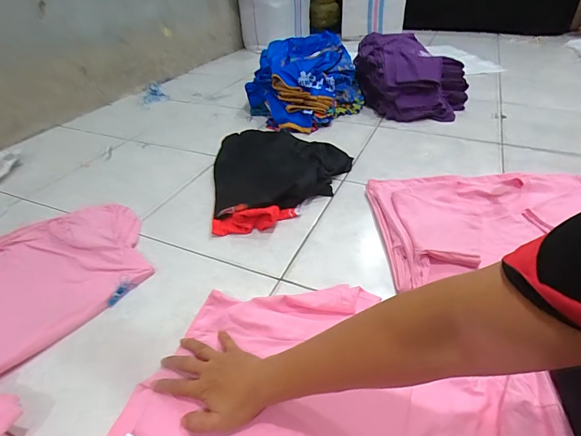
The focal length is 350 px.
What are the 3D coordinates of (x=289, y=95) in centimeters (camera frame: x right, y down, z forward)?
(-0.5, -43.8, 124.0)

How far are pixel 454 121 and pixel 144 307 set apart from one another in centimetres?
121.9

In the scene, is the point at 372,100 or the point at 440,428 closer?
the point at 440,428

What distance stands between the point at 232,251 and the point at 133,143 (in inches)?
30.15

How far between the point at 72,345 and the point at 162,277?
0.610ft

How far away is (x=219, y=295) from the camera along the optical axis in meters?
0.611

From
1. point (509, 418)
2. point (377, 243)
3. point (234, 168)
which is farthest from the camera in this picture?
point (234, 168)

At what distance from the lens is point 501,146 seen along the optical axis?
1.117 metres

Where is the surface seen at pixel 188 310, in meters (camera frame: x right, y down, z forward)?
(-0.187, 0.169, 0.635)

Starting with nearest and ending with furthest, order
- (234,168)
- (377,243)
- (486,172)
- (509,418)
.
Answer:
(509,418)
(377,243)
(234,168)
(486,172)

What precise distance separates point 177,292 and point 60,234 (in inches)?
13.45

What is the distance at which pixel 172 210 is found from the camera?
89.5 cm

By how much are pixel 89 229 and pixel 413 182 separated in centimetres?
76.9

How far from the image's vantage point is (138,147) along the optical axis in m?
1.233

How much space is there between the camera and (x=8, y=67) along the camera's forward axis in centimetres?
124.0

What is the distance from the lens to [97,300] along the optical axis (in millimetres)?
644

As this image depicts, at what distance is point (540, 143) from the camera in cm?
137.6

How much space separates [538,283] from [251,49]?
8.395 feet

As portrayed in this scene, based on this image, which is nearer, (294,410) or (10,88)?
(294,410)

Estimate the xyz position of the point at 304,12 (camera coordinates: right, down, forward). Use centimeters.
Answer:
(10.4, -152.3, 257.4)

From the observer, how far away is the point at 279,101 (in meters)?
1.257

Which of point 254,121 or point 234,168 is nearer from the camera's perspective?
point 234,168

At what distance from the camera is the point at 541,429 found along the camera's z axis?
40.7cm
